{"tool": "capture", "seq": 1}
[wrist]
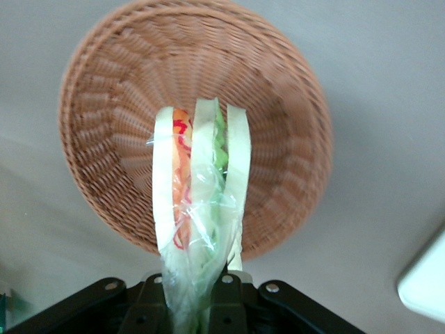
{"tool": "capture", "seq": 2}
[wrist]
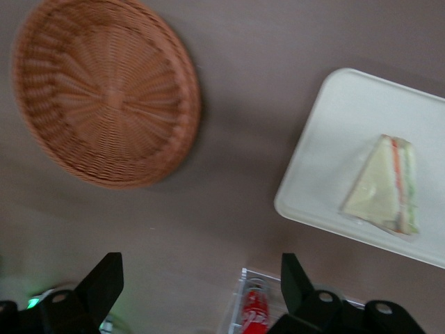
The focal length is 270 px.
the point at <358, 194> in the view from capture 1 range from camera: 32.3 cm
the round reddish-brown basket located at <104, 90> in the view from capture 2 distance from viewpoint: 44.3 cm
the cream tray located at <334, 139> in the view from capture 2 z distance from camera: 43.6 cm
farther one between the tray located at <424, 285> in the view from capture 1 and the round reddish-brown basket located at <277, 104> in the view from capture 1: The tray
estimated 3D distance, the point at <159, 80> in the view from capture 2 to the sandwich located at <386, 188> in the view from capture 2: 41.0 cm
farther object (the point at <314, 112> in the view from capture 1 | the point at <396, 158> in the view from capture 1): The point at <396, 158> in the view from capture 1
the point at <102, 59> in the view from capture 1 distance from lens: 27.4 cm
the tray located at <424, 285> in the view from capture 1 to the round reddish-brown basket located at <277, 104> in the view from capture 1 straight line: 30.8 cm
